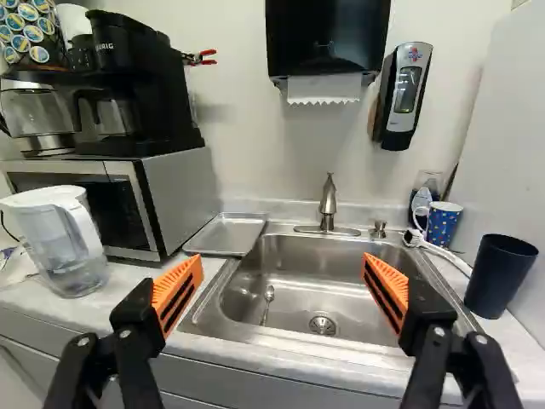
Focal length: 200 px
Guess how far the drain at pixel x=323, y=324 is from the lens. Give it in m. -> Approximately 0.677 meters.
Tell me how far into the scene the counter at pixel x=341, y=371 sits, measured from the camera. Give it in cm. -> It's roughly 35.1 centimeters from the lens.
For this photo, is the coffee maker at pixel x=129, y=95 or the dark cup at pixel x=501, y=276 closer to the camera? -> Pretty sure it's the dark cup.
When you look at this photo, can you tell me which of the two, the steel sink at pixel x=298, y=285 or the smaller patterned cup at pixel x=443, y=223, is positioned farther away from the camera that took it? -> Farther: the steel sink
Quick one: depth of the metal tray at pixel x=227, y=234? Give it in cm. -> The metal tray at pixel x=227, y=234 sits about 77.3 centimeters away.
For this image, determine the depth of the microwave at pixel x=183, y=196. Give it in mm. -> I'd estimate 669 millimeters.
